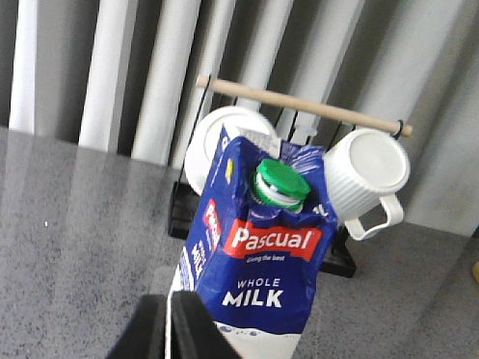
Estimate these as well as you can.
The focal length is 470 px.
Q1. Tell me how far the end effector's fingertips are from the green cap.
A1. My estimate: 14.3 cm.

